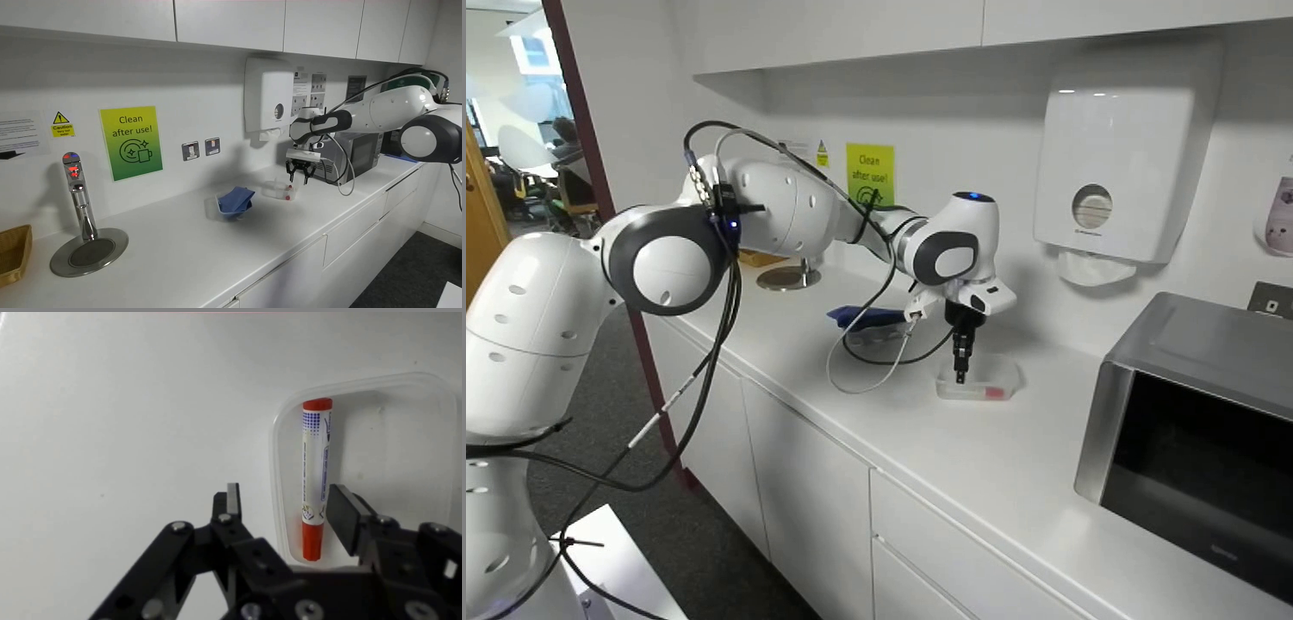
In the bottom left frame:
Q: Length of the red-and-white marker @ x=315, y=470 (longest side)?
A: 5.1 inches
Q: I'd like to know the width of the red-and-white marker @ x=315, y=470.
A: 0.7 inches
